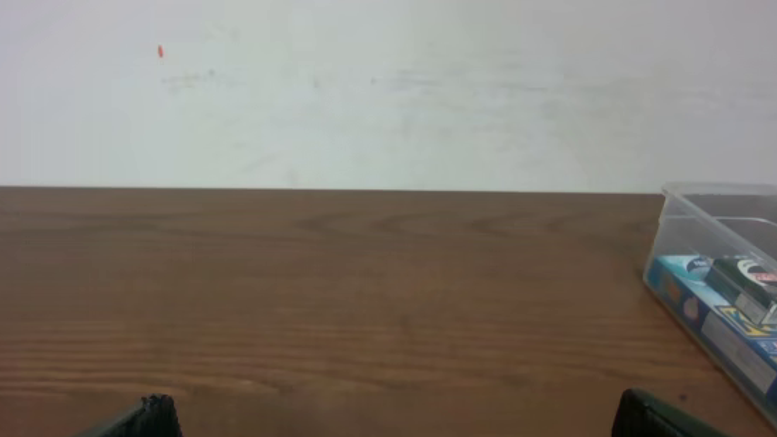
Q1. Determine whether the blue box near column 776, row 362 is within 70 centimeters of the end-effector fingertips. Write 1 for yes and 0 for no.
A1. 1

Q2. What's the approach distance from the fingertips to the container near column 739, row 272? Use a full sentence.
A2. The forward offset of the container near column 739, row 272 from the gripper's fingertips along the tool axis is 247 millimeters.

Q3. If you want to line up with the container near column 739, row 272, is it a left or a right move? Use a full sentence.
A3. To bring the tool in line with the container near column 739, row 272, nudge it right.

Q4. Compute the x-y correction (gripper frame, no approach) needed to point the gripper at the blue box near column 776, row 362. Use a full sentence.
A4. Move the gripper 267 millimeters to the right and 132 millimeters down.

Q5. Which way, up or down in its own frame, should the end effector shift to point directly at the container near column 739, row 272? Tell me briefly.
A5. You'd move down.

